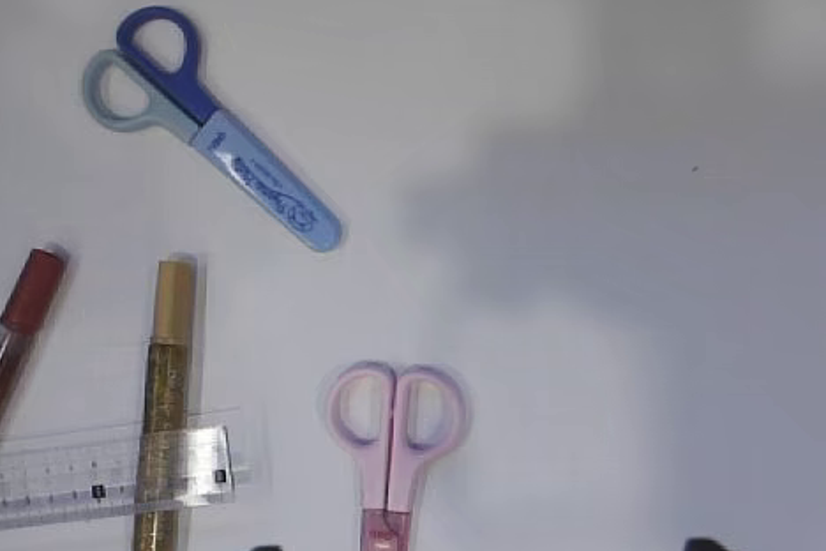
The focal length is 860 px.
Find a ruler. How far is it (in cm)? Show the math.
Position in the image: (75, 475)
Edges: (70, 435), (80, 519)
Apparent span = sqrt((80 - 70)^2 + (519 - 435)^2) = 85 px
Real span: about 3.6 cm
Depth = focal length * real span / apparent span = 860 * 3.6 / 85 = 36.4 cm
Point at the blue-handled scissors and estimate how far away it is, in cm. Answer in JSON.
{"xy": [180, 105], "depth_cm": 34.0}
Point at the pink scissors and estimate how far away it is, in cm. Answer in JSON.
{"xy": [392, 461], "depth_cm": 32.9}
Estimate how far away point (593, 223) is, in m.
0.321
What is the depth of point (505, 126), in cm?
32.6
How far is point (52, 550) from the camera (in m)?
0.356
